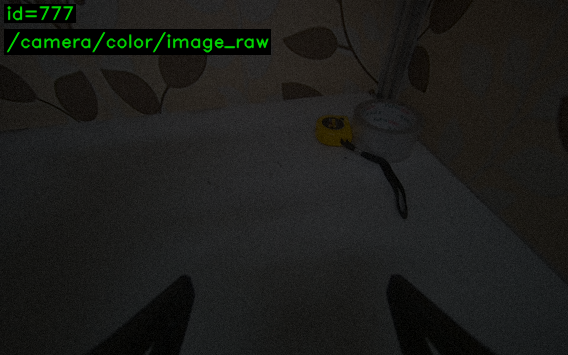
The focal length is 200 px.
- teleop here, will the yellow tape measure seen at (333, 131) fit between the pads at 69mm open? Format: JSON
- {"result": true}
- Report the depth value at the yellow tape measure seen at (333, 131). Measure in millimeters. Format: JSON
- {"result_mm": 294}
